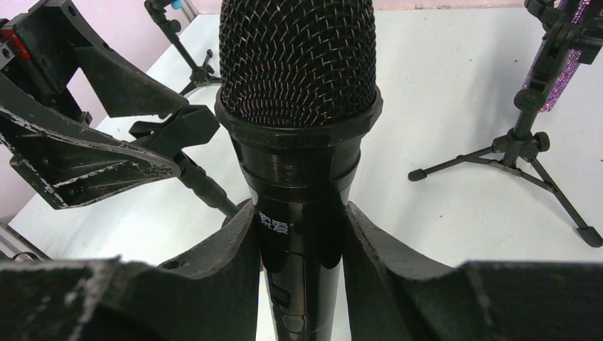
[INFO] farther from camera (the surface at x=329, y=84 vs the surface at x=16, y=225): the surface at x=16, y=225
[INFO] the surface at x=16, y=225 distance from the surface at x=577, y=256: 92.0 centimeters
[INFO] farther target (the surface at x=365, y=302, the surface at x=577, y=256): the surface at x=577, y=256
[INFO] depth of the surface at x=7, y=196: 66.1 centimeters
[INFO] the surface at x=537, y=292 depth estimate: 3.2 centimeters
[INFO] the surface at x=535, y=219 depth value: 33.8 centimeters
